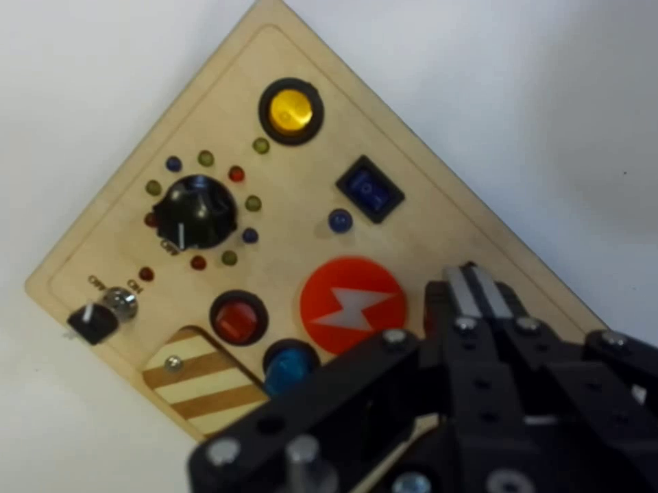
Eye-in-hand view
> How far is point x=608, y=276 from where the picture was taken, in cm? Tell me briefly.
Looking through the camera, point x=608, y=276 is about 19.3 cm away.
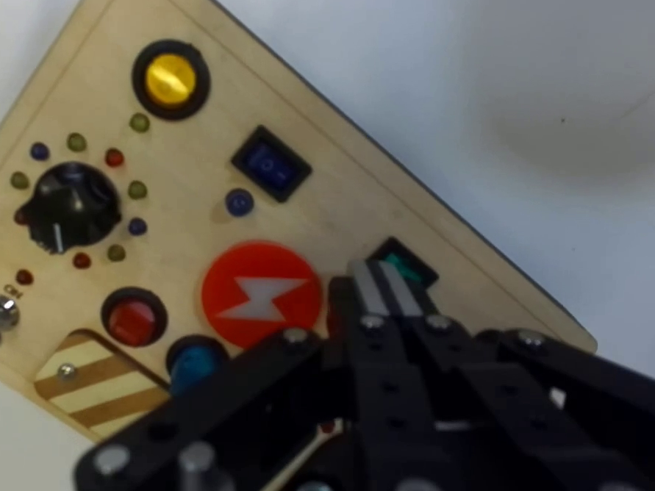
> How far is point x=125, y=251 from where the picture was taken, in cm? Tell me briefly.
Looking through the camera, point x=125, y=251 is about 16.8 cm away.
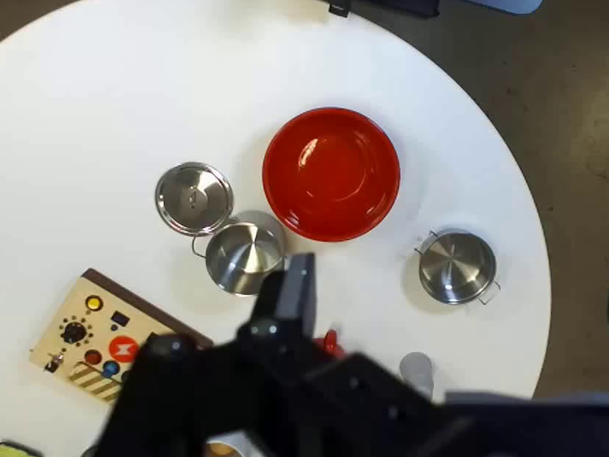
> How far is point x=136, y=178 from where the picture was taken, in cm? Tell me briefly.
Looking through the camera, point x=136, y=178 is about 70.7 cm away.
